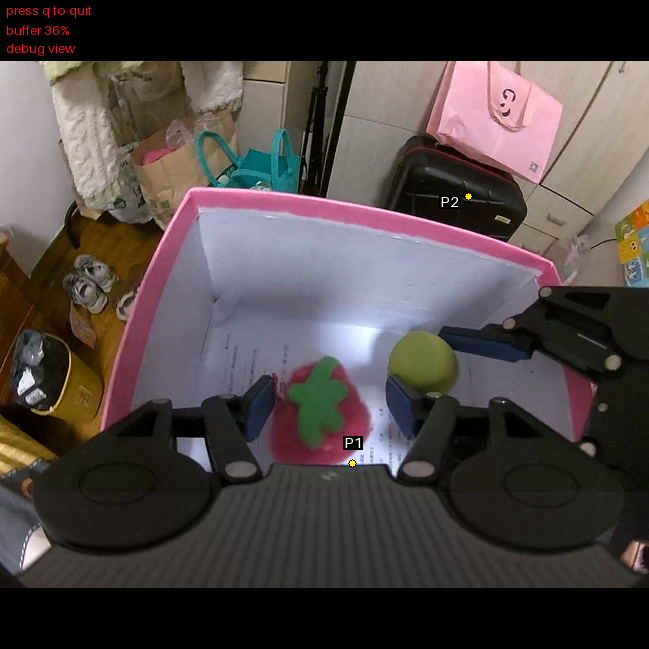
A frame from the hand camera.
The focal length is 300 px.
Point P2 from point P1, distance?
67.4 cm
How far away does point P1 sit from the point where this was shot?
17.1 cm
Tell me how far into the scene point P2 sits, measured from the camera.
63.4 cm
